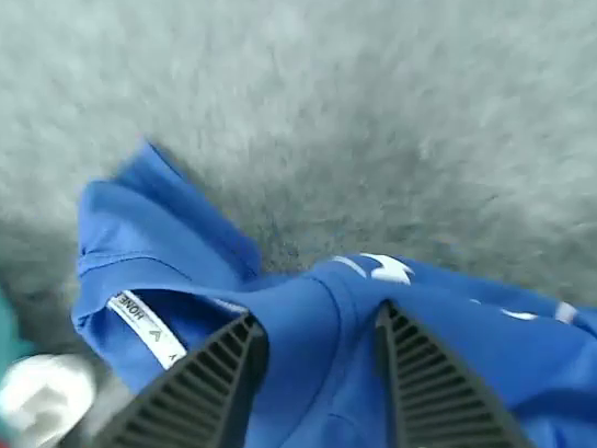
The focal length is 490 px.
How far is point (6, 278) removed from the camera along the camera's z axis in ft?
0.901

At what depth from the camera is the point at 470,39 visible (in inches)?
11.96

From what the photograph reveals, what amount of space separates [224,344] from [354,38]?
0.790ft

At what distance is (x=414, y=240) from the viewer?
281 mm

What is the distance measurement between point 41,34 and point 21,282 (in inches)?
5.78

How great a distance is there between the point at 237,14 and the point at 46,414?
24.1cm

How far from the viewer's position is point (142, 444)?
8.3cm

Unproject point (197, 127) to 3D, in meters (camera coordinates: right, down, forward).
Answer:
(-0.059, -0.056, 0.292)

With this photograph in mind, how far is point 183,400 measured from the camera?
3.73 inches

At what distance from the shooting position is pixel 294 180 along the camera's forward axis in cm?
28.7

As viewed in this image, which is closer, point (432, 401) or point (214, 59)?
point (432, 401)

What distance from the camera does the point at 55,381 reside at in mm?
222

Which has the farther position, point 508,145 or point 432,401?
point 508,145

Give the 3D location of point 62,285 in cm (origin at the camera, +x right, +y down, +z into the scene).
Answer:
(-12.9, 3.4, 27.4)

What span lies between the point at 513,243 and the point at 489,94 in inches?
3.57

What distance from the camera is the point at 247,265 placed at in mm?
272
